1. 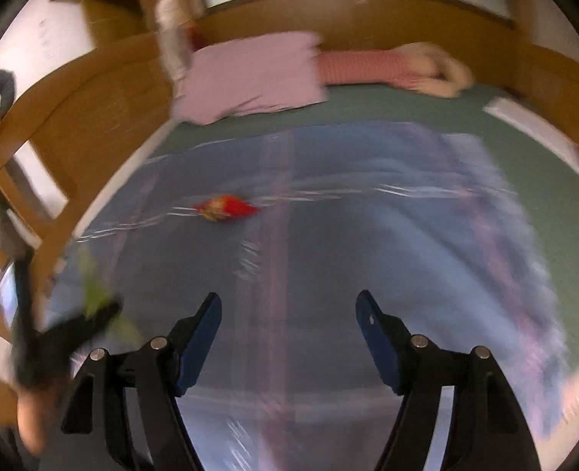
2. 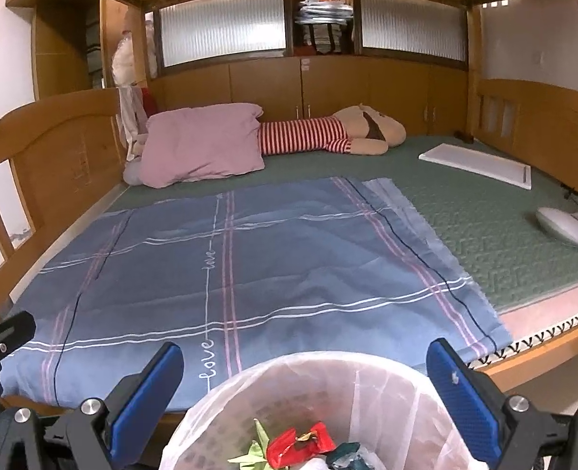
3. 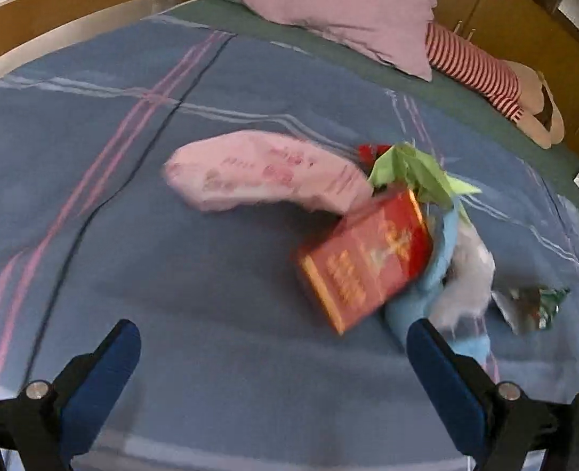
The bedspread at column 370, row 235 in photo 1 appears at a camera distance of 0.309 metres.
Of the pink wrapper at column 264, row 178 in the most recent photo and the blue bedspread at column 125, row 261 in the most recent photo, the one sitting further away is the pink wrapper.
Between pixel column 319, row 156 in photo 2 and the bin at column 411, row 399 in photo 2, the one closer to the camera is the bin at column 411, row 399 in photo 2.
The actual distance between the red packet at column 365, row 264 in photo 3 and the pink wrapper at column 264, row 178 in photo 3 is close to 0.088 metres.
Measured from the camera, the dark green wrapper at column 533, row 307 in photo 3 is 0.238 metres away.
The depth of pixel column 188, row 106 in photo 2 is 1.469 metres.
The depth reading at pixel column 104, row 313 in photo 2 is 0.451 metres.
